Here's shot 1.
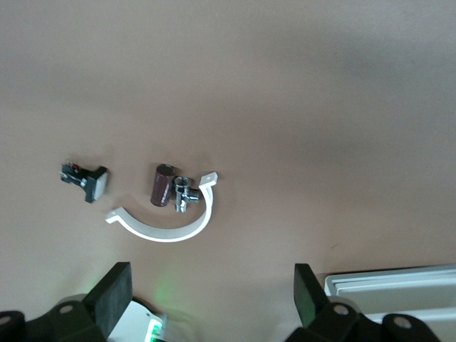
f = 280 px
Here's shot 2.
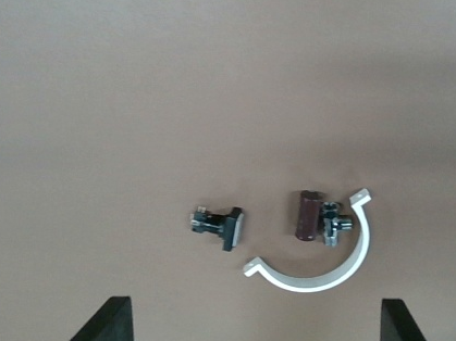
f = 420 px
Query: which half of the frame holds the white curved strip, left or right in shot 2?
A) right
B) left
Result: A
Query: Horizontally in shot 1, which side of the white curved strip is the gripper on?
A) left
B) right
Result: B
